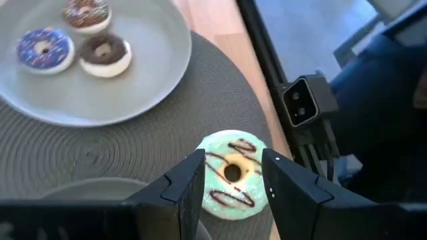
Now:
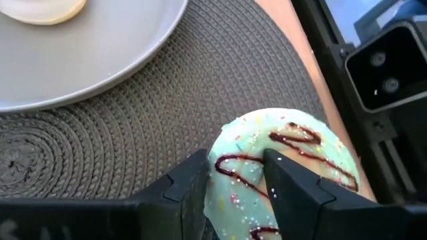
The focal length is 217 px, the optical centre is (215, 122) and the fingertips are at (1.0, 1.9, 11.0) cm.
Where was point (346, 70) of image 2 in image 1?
[283, 100]
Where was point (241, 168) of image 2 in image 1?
[209, 160]
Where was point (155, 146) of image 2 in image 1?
[164, 147]
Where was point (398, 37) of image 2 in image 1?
[301, 85]
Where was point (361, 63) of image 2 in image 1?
[289, 97]
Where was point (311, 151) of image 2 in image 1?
[250, 155]
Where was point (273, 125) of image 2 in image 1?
[230, 139]
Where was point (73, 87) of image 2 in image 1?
[122, 112]
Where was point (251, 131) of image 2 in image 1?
[218, 141]
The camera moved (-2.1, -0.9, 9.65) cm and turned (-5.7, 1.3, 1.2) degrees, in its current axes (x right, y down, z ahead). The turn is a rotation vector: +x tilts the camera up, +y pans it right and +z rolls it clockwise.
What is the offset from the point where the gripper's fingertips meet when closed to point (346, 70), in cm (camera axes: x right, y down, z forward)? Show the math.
Same point in image 1: (283, 100)
Lens distortion: small
Without the rotation = (283, 100) rotated by (5.7, -1.3, -1.2) degrees = (278, 77)
Parallax in x = 278 - 346 = -68 px
Pixels from centre = 278 - 215 = 63 px
Depth = (focal length * move right - pixels from centre * move ahead) / parallax = (217 * (-2.1) - 63 * 9.65) / (-68) = (-455.7 - 607.95) / (-68) = -1063.65 / (-68) = 15.6 cm
Right of the camera = (x - centre x) * depth / focal length = (346 - 215) * 15.6 / 217 = 9.4 cm
Down from the camera = (y - centre y) * depth / focal length = (70 - 122) * 15.6 / 217 = -3.7 cm
Offset = (right, down, depth) - fingertips = (9.4, -3.7, 15.6) - (1.0, 1.9, 11.0) = (8.4, -5.6, 4.6) cm
If I closed now, would that point be between the fingertips? no
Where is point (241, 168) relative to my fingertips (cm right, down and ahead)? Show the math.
Same point in image 1: (209, 160)
Lens distortion: small
Without the rotation = (209, 160) rotated by (5.7, -1.3, -1.2) degrees = (205, 138)
Parallax in x = 205 - 241 = -36 px
Pixels from centre = 205 - 215 = -10 px
Depth = (focal length * move right - pixels from centre * move ahead) / parallax = (217 * (-2.1) - (-10) * 9.65) / (-36) = (-455.7 - (-96.5)) / (-36) = -359.2 / (-36) = 10.0 cm
Right of the camera = (x - centre x) * depth / focal length = (241 - 215) * 10.0 / 217 = 1.2 cm
Down from the camera = (y - centre y) * depth / focal length = (168 - 122) * 10.0 / 217 = 2.1 cm
Offset = (right, down, depth) - fingertips = (1.2, 2.1, 10.0) - (1.0, 1.9, 11.0) = (0.2, 0.2, -1.0) cm
If I closed now, would that point be between the fingertips? yes
